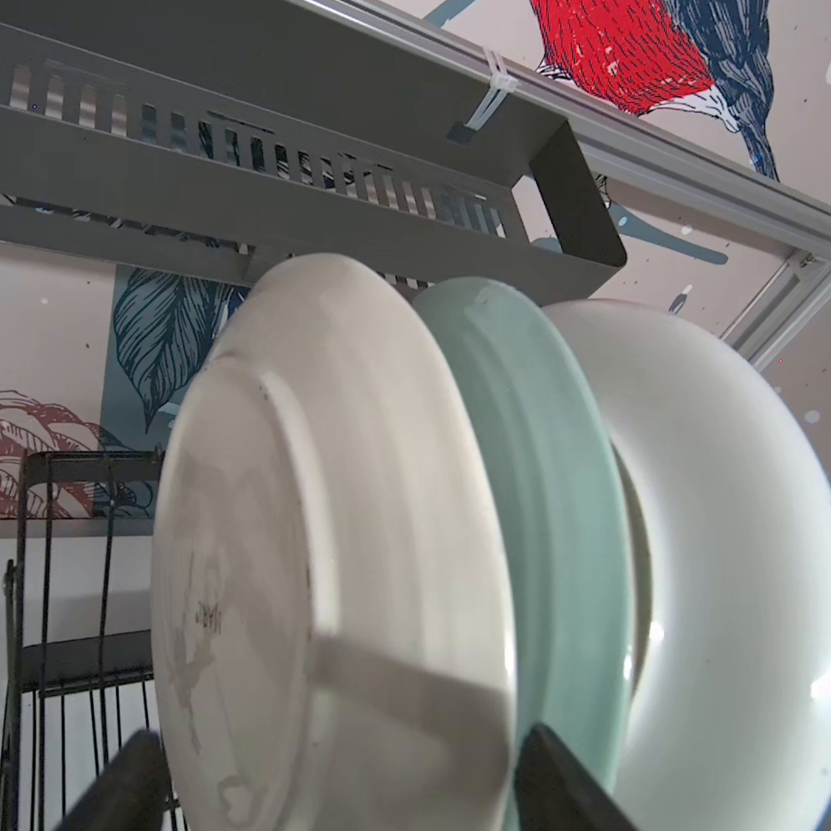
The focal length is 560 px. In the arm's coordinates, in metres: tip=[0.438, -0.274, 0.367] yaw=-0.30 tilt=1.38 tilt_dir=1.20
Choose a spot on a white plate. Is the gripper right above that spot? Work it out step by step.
White plate: at (321, 547)
Going straight down, the gripper lands at: (333, 754)
Gap right in the picture ≈ -0.009 m
Gap up in the picture ≈ 0.023 m
Picture right, in the arm's axes = (cos(yaw), sin(yaw)) = (cos(-0.30), sin(-0.30)) = (0.955, -0.296)
Picture up, in the arm's axes = (-sin(yaw), cos(yaw)) = (0.296, 0.955)
Move = gap right * picture right + gap up * picture up = -0.009 * (0.955, -0.296) + 0.023 * (0.296, 0.955) = (-0.002, 0.025) m
Goal = tip + move = (0.438, -0.274) + (-0.002, 0.025) = (0.436, -0.249) m
Length of the move = sqrt((-0.002)^2 + 0.025^2) = 0.025 m
Lined up (within 0.02 m)? 0.025 >= 0.02, so no
